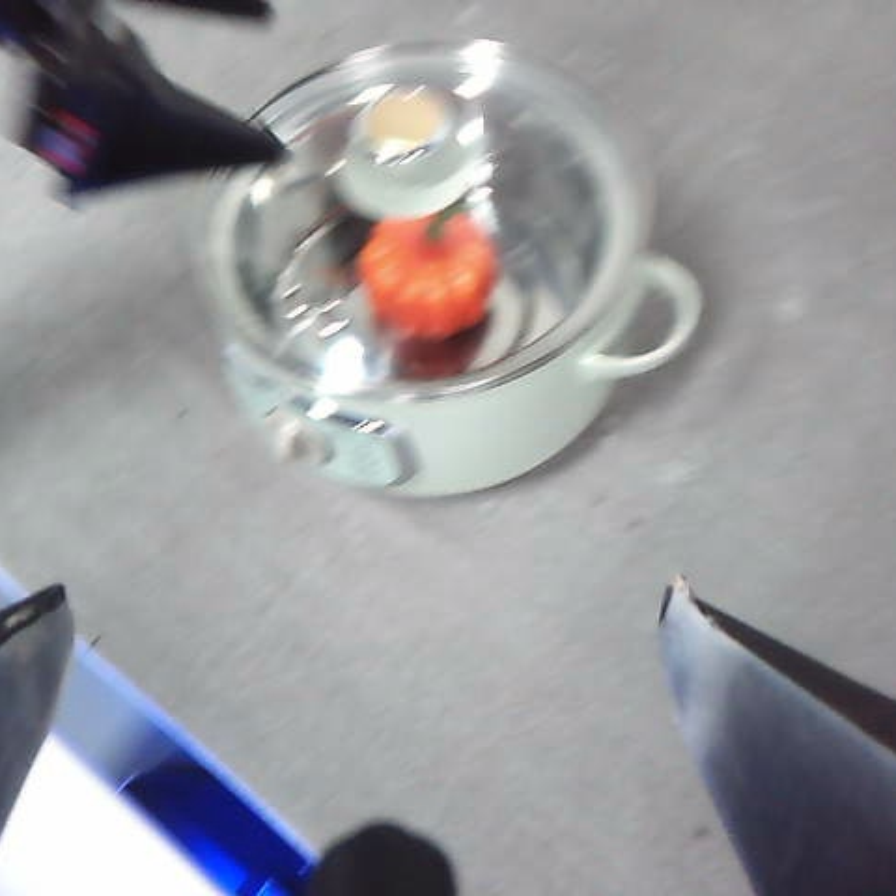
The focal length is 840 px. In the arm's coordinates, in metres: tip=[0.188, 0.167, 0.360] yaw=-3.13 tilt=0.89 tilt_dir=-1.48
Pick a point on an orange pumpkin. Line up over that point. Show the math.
Orange pumpkin: at (424, 275)
Going straight down, the gripper lands at: (428, 827)
Gap right in the picture ≈ 0.009 m
Gap up in the picture ≈ 0.271 m
Picture right, in the arm's axes = (cos(yaw), sin(yaw)) = (cos(-3.13), sin(-3.13)) = (-1.000, -0.012)
Picture up, in the arm's axes = (-sin(yaw), cos(yaw)) = (0.012, -1.000)
Move = gap right * picture right + gap up * picture up = 0.009 * (-1.000, -0.012) + 0.271 * (0.012, -1.000) = (-0.006, -0.271) m
Goal = tip + move = (0.188, 0.167) + (-0.006, -0.271) = (0.182, -0.104) m
Length of the move = sqrt((-0.006)^2 + (-0.271)^2) = 0.271 m
Lined up already (within 0.02 m)? 0.271 >= 0.02, so no
